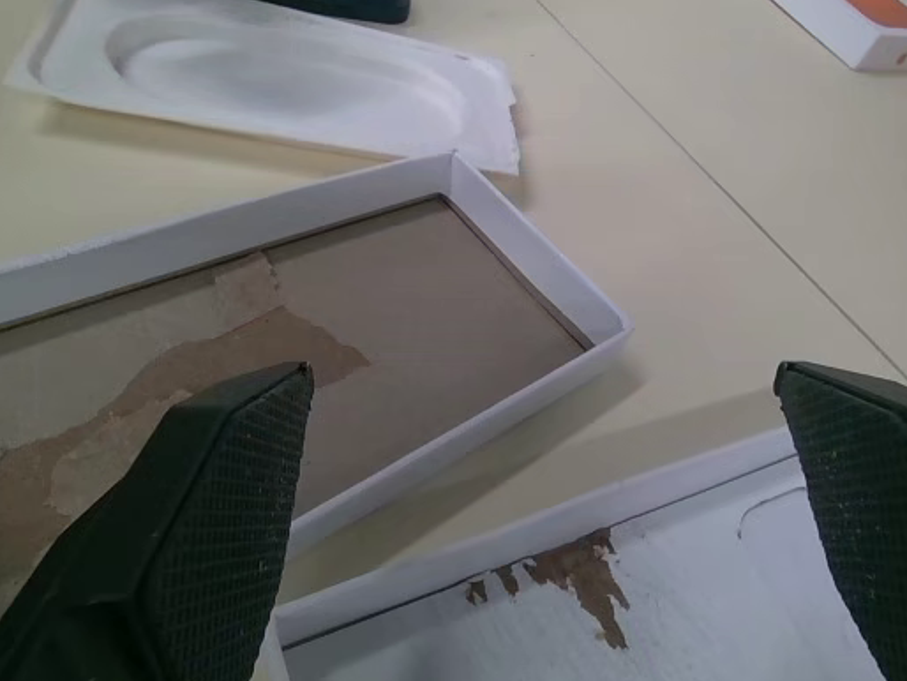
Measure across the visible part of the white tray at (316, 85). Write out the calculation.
Physical span ≈ 18.2 cm
Endpoints: (43, 24), (515, 131)
Span in the image = √((515 - 43)² + (131 - 24)²) = 484 px
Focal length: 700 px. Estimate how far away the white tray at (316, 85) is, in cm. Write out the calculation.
Distance from the camera = focal length · physical span / span in the image = 700 · 18.2 / 484 = 26.3 cm
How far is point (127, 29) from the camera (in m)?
0.268
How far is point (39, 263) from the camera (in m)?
0.177
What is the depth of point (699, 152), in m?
0.347
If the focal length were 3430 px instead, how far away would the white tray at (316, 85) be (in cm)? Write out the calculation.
Distance from the camera = focal length · physical span / span in the image = 3430 · 18.2 / 484 = 129.0 cm
